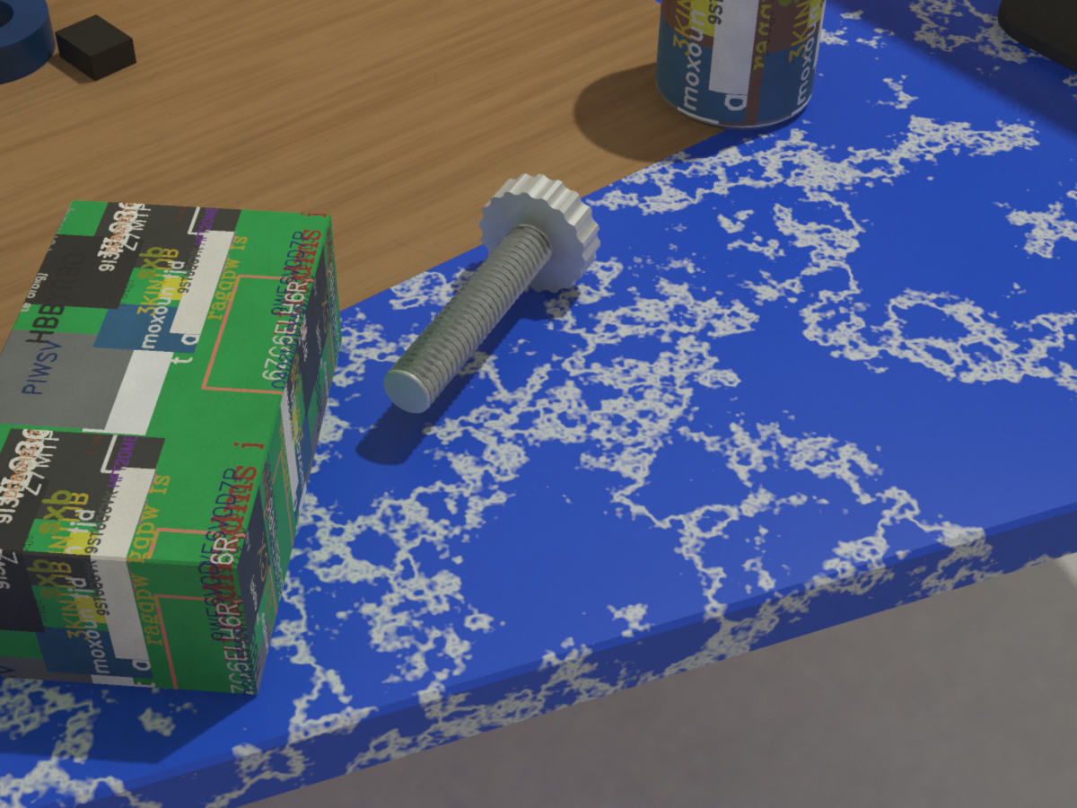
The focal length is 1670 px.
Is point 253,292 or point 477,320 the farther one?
point 477,320

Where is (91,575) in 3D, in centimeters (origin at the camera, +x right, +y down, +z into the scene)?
(-13.3, 5.1, 49.7)

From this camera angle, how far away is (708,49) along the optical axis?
0.74 meters

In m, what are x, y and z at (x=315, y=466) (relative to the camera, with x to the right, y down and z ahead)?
(-0.081, 0.023, 0.608)

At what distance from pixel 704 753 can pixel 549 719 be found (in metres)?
0.12

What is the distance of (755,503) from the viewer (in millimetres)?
598

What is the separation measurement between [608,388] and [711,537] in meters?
0.08

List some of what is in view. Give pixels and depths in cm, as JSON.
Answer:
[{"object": "box", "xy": [161, 442], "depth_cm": 52.6}, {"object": "bolt", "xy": [523, 252], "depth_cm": 64.9}]

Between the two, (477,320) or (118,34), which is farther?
(118,34)

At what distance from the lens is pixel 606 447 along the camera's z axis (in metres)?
0.62

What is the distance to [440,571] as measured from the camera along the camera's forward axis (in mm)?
572

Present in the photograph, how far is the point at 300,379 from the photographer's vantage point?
573 millimetres

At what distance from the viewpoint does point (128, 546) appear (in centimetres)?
49.5

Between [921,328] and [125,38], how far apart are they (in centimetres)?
39.7

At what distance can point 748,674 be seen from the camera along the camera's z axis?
1.35 m

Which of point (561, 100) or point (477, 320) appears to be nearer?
point (477, 320)

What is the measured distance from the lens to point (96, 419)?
0.53 m

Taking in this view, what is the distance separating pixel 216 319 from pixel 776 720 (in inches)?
33.39
